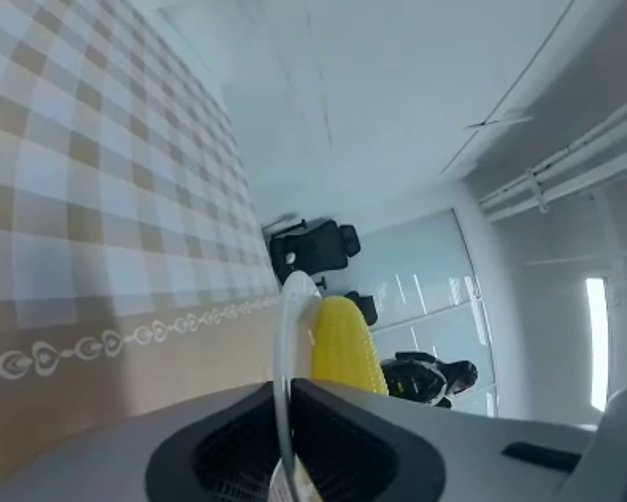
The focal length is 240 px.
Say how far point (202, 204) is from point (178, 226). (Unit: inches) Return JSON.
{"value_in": 3.5}
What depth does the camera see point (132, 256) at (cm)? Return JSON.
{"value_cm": 16.6}
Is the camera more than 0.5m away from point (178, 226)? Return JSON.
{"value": false}
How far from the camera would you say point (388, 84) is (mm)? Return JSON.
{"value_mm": 919}
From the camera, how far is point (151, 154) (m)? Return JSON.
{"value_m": 0.235}
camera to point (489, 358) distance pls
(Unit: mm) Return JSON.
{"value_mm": 2385}
